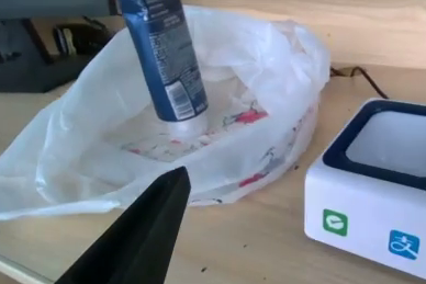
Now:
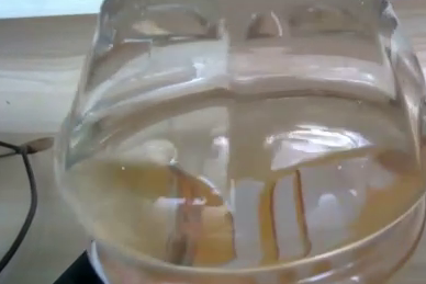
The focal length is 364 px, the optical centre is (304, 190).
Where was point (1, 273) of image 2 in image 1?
hidden
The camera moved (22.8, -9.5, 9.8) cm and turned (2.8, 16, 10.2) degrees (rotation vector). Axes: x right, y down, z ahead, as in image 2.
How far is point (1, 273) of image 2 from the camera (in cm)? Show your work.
In image 1: hidden, so can't triangulate
Depth ≈ 27.6 cm
